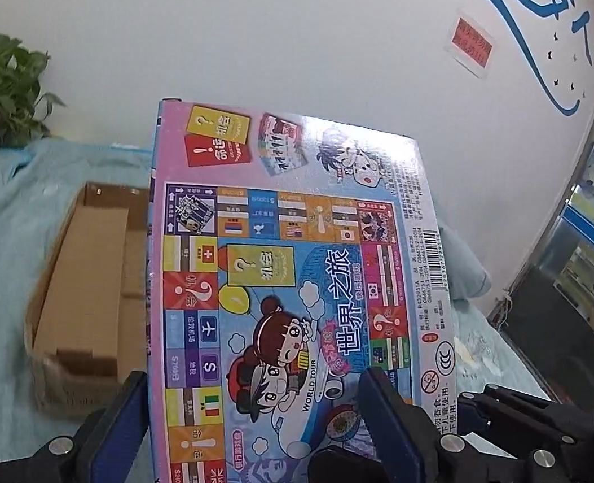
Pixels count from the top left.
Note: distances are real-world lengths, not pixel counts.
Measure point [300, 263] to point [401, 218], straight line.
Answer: Roughly 54mm
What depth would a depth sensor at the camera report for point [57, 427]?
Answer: Roughly 231mm
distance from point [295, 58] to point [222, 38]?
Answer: Roughly 243mm
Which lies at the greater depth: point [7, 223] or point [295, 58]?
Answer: Point [295, 58]
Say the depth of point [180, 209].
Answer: Roughly 115mm
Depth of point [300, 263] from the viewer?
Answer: Roughly 127mm
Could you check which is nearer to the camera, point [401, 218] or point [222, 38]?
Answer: Point [401, 218]
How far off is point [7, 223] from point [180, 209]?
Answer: Roughly 534mm
